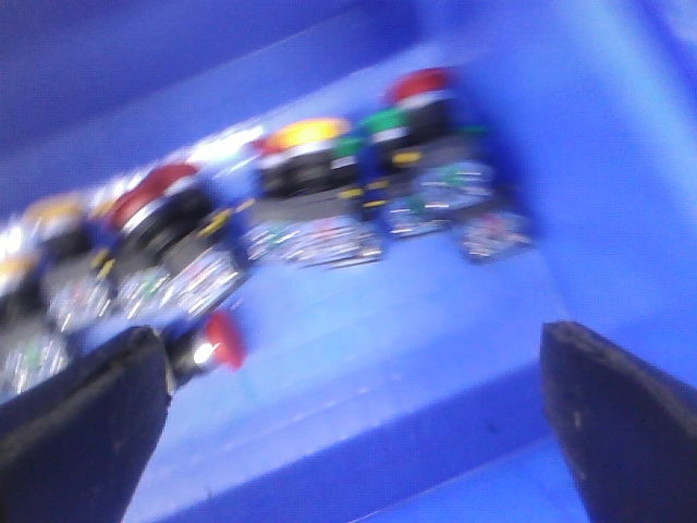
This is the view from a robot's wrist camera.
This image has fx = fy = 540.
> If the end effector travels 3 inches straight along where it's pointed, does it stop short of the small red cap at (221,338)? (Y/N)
Y.
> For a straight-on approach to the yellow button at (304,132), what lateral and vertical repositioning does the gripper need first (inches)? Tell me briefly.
Approximately 0.9 inches to the left and 0.9 inches up.
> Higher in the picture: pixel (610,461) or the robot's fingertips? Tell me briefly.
In the picture, the robot's fingertips appear higher than pixel (610,461).
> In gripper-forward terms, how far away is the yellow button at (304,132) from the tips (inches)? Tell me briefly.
Around 7.9 inches forward.
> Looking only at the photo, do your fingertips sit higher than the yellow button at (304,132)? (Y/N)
N.
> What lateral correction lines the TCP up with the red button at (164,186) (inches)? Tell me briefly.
Around 4.0 inches to the left.
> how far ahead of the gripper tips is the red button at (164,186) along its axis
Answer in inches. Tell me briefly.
About 8.1 inches along the axis.
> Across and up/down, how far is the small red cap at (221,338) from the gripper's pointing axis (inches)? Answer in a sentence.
To center the small red cap at (221,338) on the tool axis, the gripper moves 2.7 inches to the left and 3.3 inches down.
